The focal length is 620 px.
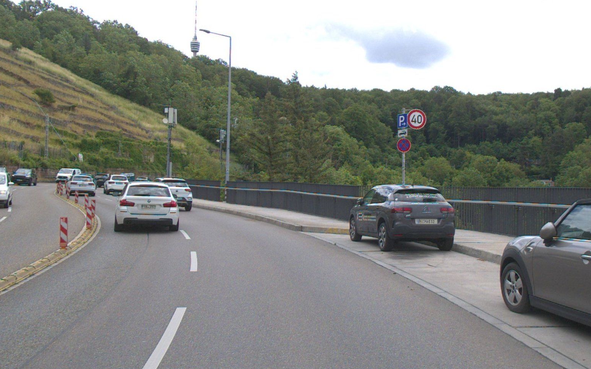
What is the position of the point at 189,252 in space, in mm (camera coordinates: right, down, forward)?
(-2288, 1406, 13507)

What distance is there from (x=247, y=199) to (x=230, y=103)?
23.7 ft

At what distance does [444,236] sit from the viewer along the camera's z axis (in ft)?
46.2

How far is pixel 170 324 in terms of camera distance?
665 centimetres

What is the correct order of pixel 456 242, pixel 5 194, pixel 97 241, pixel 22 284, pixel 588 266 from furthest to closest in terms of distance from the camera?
pixel 5 194 > pixel 97 241 > pixel 456 242 > pixel 22 284 > pixel 588 266

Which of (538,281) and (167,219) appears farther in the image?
(167,219)

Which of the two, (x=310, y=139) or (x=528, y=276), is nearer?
(x=528, y=276)

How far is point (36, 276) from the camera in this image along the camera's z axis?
10.0 m

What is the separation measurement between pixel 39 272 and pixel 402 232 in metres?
7.46

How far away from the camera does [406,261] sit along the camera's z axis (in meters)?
12.3

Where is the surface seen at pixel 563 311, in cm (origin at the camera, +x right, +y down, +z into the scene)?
(290, 131, 658)

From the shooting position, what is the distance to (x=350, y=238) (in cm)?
1732

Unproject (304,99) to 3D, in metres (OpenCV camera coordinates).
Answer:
(0.69, -6.11, 46.48)

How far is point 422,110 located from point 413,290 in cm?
1079

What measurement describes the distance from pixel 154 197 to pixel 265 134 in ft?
110

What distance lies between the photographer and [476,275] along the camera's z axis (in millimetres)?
10230

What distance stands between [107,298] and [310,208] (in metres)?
19.4

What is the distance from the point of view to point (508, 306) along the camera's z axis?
7.62 m

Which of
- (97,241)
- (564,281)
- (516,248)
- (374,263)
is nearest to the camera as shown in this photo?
(564,281)

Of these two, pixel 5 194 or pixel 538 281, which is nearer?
pixel 538 281

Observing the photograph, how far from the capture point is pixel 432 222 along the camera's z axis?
13857mm

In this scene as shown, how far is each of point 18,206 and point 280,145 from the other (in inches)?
1080

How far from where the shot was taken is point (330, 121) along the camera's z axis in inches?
1861
